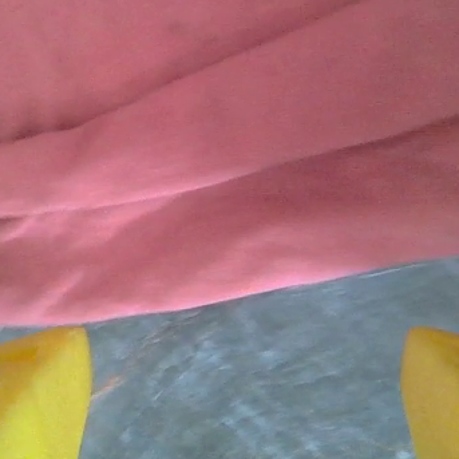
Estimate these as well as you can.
Question: What's the horizontal offset of the folded hem seen at (253, 214) from the tool tip in this view?
Answer: 0.2 centimetres to the right

